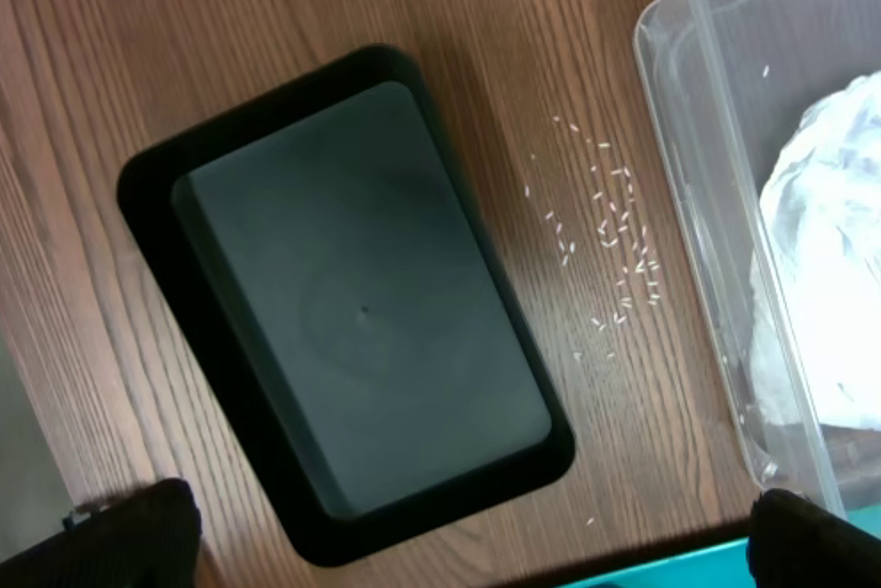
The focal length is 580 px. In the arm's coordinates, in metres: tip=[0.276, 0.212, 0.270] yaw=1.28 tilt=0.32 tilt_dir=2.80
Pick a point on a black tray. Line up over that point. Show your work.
Black tray: at (299, 209)
Spot straight below the gripper: (468, 303)
Gap right in the image ≈ -0.107 m
Gap up in the image ≈ 0.059 m
Image right, in the arm's axes = (cos(yaw), sin(yaw)) = (cos(1.28), sin(1.28)) = (0.287, 0.958)
Image up, in the arm's axes = (-sin(yaw), cos(yaw)) = (-0.958, 0.287)
Move = gap right × image right + gap up × image up = -0.107 × (0.287, 0.958) + 0.059 × (-0.958, 0.287) = (-0.087, -0.086) m
Target = tip + move = (0.276, 0.212) + (-0.087, -0.086) = (0.189, 0.126) m
Length of the move = √((-0.087)² + (-0.086)²) = 0.122 m
Lined up before moving (within 0.02 m)? 0.122 ≥ 0.02, so no
